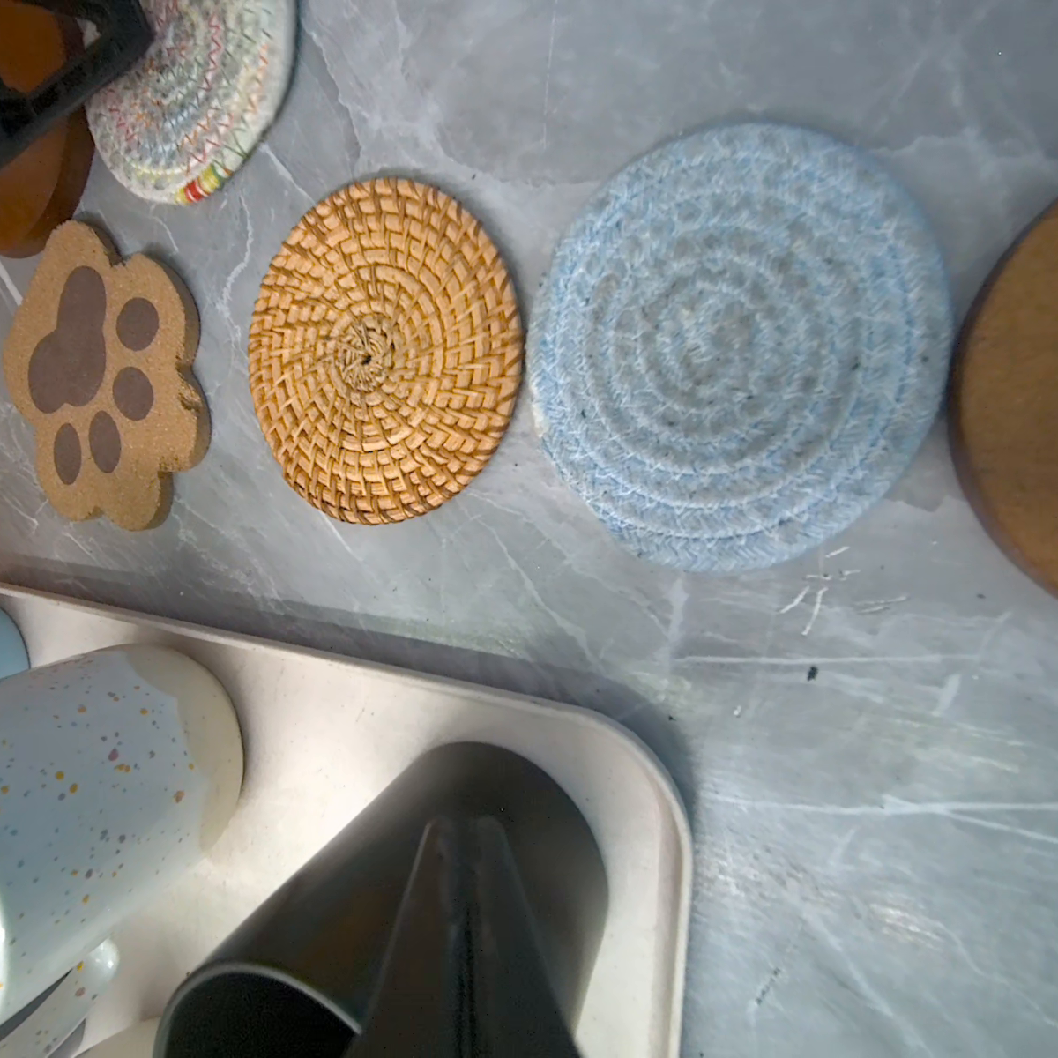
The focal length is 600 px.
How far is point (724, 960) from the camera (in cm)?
17.6
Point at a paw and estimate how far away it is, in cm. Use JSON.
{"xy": [100, 376], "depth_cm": 25.4}
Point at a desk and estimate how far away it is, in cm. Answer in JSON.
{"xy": [932, 825], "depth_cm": 15.2}
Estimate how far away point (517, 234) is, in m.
0.183
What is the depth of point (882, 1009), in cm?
16.0
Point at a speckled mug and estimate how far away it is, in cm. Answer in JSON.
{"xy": [15, 825], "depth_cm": 16.0}
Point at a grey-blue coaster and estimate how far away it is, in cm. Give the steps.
Position in the image: (738, 349)
Endpoints: (595, 198), (888, 491)
Apparent size = sqrt((888 - 595)^2 + (491 - 198)^2) = 414 px
Real size ≈ 10.5 cm
Distance from the camera = focal length * real size / apparent size = 600 * 10.5 / 414 = 15.2 cm
